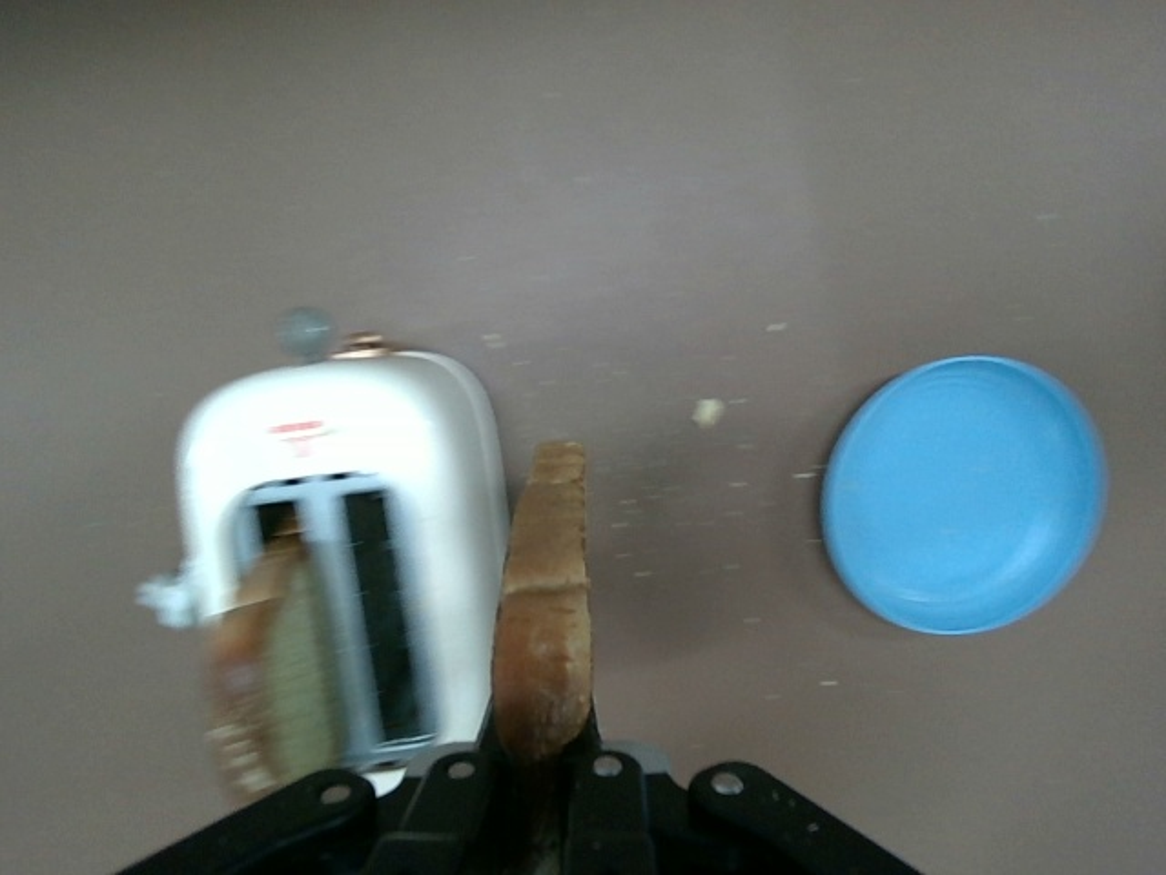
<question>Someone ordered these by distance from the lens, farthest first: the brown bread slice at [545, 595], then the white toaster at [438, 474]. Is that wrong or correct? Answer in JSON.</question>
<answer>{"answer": "wrong"}</answer>
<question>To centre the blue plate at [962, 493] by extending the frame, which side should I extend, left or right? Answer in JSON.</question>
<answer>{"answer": "right"}</answer>
